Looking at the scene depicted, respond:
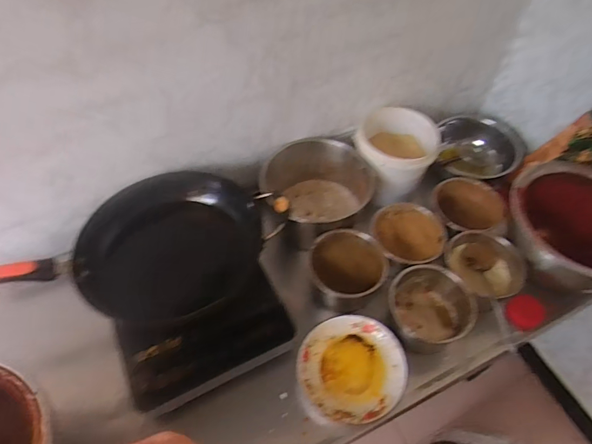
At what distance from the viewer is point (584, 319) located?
115.7 centimetres

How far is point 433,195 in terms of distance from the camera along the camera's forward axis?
3.010 ft

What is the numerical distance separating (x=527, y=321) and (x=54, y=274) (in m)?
0.882

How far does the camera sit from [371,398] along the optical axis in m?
0.708

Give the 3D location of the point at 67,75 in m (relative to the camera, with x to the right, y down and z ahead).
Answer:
(-0.338, -0.217, 0.637)

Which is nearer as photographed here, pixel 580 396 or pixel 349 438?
pixel 349 438

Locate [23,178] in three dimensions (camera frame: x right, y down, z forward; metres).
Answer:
(-0.464, -0.074, 0.739)

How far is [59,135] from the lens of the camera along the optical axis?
2.328ft

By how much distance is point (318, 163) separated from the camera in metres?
0.952

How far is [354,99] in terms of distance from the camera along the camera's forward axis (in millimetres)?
911

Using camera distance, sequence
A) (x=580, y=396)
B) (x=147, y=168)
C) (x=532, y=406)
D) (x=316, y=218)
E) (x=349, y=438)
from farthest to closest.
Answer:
1. (x=532, y=406)
2. (x=580, y=396)
3. (x=316, y=218)
4. (x=147, y=168)
5. (x=349, y=438)

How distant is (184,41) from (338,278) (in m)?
0.520

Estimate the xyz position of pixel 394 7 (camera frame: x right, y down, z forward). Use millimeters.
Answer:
(192, -416, 787)

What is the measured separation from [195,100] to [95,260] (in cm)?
33.4

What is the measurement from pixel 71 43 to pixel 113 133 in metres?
0.167

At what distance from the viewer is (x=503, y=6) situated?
920 millimetres

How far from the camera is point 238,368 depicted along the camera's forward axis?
718 millimetres

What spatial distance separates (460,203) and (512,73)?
381 mm

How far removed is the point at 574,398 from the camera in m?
1.234

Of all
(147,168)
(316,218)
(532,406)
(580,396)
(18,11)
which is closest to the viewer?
(18,11)

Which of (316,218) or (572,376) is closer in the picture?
(316,218)

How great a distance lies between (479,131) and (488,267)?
1.263ft

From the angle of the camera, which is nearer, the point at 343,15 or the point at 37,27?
the point at 37,27
